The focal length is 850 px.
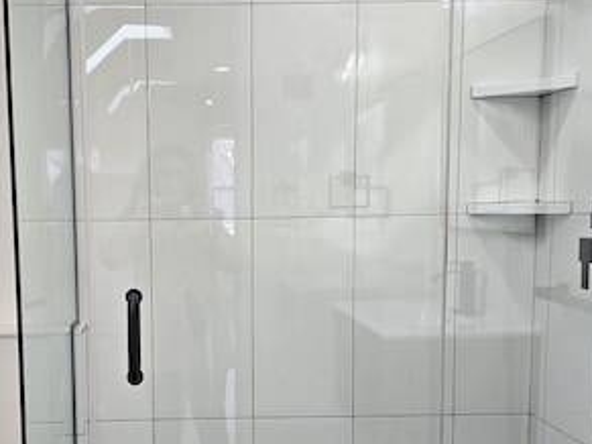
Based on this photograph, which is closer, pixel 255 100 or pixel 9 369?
pixel 255 100

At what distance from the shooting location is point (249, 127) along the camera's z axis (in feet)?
6.57

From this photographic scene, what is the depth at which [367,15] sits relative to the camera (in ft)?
6.64

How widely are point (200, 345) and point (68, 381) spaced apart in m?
0.33

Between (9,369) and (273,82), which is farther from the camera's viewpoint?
(9,369)

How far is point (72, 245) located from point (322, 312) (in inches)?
24.4

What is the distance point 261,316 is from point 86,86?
68 centimetres

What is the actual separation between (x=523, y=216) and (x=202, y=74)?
81cm

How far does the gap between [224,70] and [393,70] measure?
0.39 meters

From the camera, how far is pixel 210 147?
199 cm

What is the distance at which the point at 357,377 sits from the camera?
82.4 inches

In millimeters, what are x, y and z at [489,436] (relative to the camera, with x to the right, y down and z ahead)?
(465, 522, 2092)

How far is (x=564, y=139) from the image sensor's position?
2.07 metres

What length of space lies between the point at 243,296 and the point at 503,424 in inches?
27.6

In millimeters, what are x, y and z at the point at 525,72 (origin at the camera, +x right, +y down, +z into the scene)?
(521, -338, 2083)

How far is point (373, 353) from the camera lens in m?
2.08

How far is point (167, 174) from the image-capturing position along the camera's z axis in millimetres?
1977

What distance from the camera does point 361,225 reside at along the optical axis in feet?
6.65

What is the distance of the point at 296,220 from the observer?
2028 mm

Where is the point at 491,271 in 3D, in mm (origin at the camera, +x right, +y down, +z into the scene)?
(449, 120, 2049)

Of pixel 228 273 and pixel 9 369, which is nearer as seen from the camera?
pixel 228 273
